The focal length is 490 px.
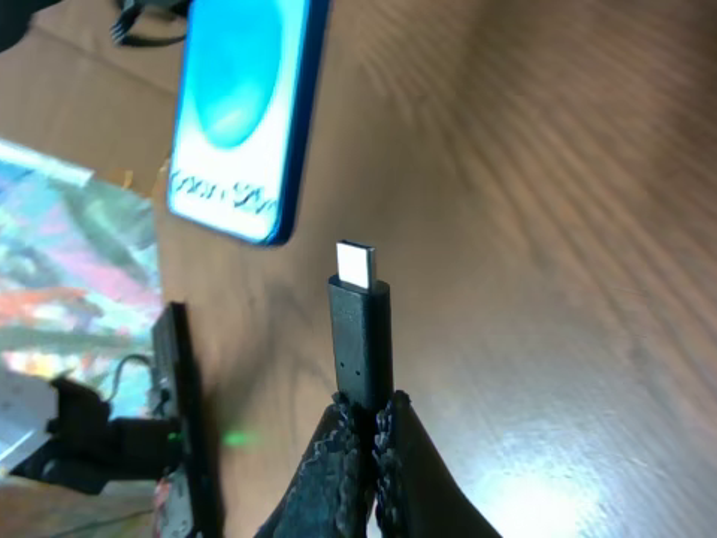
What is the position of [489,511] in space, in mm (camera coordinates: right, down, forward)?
(73, 135, 270)

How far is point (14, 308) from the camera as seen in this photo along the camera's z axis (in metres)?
1.053

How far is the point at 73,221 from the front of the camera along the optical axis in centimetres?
95.8

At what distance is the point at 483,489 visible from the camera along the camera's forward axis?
0.276 meters

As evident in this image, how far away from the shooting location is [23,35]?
9.17 inches

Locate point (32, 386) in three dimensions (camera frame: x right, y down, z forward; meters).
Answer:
(-0.283, 0.102, 0.415)

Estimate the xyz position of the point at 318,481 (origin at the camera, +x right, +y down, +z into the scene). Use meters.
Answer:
(-0.006, 0.030, 0.069)

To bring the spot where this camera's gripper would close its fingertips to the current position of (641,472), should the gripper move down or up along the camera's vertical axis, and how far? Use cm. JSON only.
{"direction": "down", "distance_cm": 5.9}

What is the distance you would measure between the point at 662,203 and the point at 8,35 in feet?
1.086

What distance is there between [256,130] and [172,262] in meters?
0.636

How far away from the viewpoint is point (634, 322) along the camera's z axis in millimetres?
240

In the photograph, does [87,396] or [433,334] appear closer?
[433,334]

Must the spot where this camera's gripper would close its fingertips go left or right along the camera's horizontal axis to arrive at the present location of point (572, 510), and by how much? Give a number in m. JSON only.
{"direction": "right", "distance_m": 0.107}

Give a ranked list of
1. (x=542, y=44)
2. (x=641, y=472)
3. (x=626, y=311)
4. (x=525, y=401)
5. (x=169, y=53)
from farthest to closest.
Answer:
1. (x=169, y=53)
2. (x=542, y=44)
3. (x=525, y=401)
4. (x=626, y=311)
5. (x=641, y=472)

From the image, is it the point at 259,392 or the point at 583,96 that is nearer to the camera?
the point at 583,96

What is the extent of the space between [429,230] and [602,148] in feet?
0.418

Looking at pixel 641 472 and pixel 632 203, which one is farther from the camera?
pixel 632 203

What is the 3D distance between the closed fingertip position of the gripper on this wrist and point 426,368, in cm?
24.1

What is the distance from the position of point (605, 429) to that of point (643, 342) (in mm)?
46

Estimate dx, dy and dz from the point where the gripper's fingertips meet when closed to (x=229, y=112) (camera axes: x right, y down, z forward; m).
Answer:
(-0.042, -0.086, 0.064)

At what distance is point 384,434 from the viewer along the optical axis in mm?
80

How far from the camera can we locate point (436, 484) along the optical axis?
0.216ft

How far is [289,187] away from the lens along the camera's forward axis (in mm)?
142

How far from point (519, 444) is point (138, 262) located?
995mm

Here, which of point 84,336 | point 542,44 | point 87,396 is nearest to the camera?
point 542,44

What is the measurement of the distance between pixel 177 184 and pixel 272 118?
61 millimetres

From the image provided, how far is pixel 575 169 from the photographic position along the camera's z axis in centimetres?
28.3
